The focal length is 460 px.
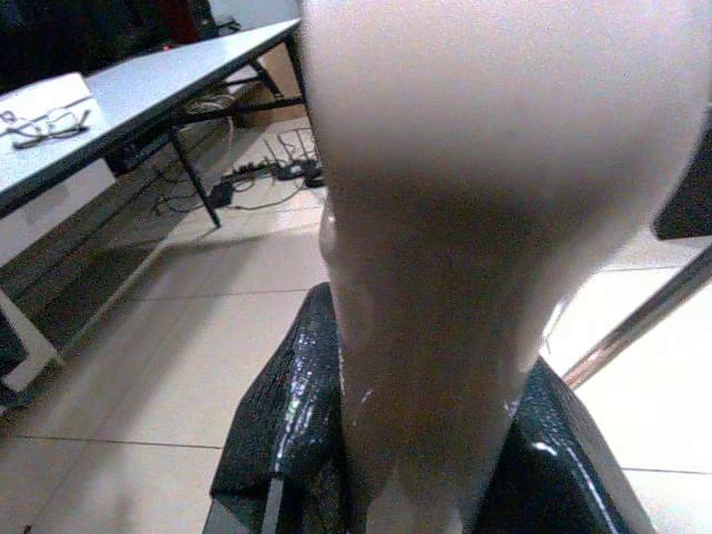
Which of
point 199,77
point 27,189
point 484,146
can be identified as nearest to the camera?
point 484,146

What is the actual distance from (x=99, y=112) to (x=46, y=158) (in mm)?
221

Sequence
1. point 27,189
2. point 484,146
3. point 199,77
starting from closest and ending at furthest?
point 484,146
point 27,189
point 199,77

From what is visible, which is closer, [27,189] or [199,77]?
[27,189]

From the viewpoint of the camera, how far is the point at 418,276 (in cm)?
5.8

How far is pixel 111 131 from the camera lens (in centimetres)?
69.8

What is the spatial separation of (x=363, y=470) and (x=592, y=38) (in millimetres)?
60

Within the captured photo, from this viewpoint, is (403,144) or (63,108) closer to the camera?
(403,144)

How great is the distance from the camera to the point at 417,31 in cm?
5.3

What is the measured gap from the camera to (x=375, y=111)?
54 millimetres

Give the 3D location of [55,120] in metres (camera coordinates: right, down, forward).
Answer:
(-0.580, -0.279, 0.849)

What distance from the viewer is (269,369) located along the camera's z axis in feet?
0.230

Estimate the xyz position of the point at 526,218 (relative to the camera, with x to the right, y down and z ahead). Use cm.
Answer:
(2.0, -0.6, 5.4)

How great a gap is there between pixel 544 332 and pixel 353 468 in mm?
33

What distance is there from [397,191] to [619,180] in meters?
0.027

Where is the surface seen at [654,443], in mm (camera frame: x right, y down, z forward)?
(505, 302, 772)

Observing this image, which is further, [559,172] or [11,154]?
[11,154]

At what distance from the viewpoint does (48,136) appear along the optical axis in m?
0.747

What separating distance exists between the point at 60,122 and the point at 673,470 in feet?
4.005

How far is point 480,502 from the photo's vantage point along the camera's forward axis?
6.2cm

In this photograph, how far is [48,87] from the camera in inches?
36.60

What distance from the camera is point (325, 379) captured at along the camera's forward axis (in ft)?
0.201
